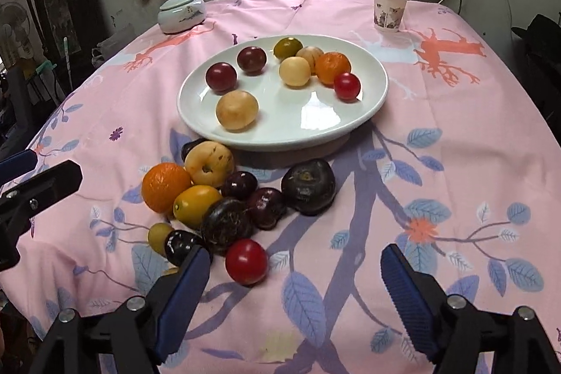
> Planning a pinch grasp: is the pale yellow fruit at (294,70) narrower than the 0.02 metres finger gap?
no
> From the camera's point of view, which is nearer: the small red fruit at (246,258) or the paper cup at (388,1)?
small red fruit
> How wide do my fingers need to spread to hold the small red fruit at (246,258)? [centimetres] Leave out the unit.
2.9
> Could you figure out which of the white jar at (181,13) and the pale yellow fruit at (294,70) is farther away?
white jar
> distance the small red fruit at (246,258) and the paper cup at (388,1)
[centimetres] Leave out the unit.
49.2
